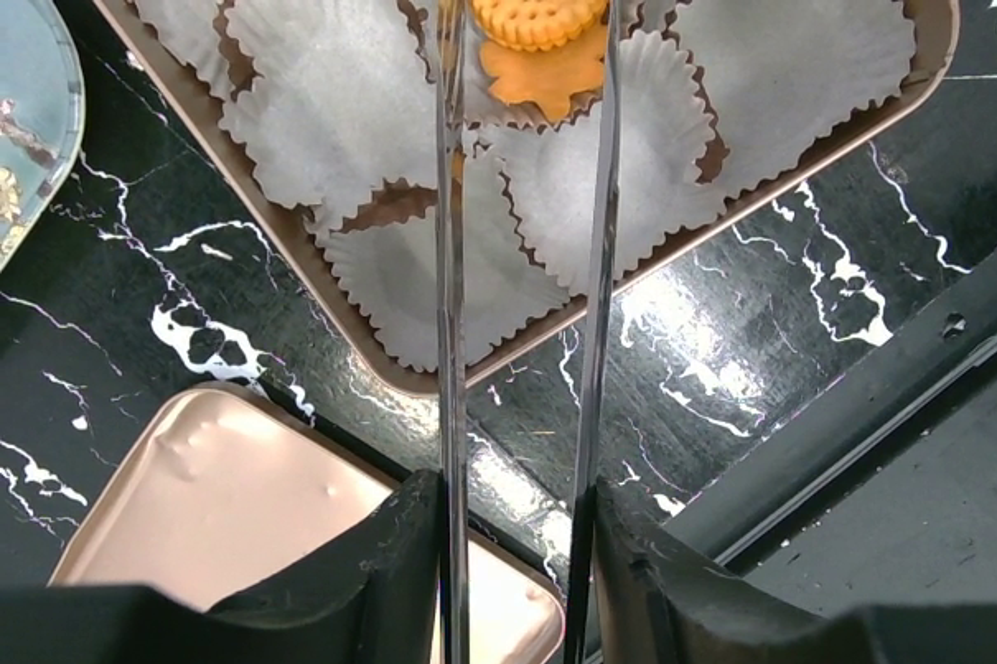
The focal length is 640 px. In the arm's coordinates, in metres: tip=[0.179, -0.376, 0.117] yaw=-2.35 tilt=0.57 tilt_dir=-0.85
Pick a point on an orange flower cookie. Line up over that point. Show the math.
Orange flower cookie: at (524, 25)
Spot straight below the gripper: (512, 371)
Offset right in the image ≈ 0.003 m
Offset up in the image ≈ 0.112 m
Image right, in the arm's axes = (cos(yaw), sin(yaw)) = (cos(-2.35), sin(-2.35)) = (-0.703, -0.711)
Image up, in the arm's axes = (-sin(yaw), cos(yaw)) = (0.711, -0.703)
Move = offset right * image right + offset up * image up = 0.003 * (-0.703, -0.711) + 0.112 * (0.711, -0.703) = (0.078, -0.081) m
Goal = tip + move = (0.179, -0.376) + (0.078, -0.081) = (0.257, -0.457) m
Distance to move = sqrt(0.078^2 + (-0.081)^2) = 0.112 m
Lined up to begin with (within 0.02 m)? 0.112 >= 0.02, so no
